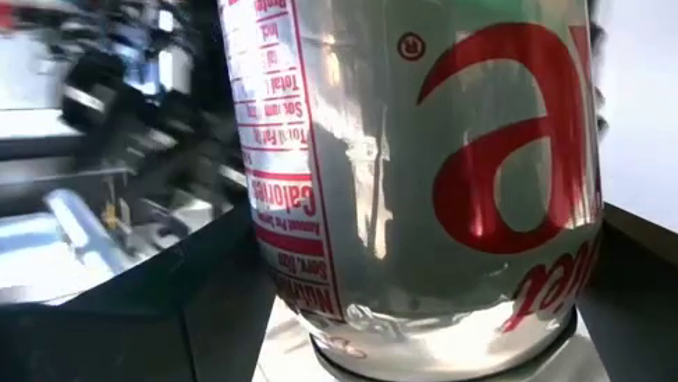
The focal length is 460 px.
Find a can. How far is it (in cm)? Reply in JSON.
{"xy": [411, 123], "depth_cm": 6.5}
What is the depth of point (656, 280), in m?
0.071
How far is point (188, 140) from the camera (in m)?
0.340
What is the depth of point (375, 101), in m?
0.064
